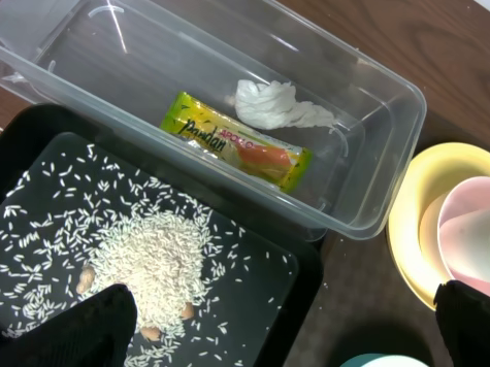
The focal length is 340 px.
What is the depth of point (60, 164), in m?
0.284
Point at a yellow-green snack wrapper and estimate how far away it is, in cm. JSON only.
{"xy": [272, 160], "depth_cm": 31.0}
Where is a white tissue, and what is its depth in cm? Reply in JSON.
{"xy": [267, 108], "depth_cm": 30.3}
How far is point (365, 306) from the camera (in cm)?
32.5
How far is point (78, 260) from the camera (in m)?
0.273
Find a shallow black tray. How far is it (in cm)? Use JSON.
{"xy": [43, 121], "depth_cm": 27.3}
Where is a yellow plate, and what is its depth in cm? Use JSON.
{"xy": [449, 162], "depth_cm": 36.7}
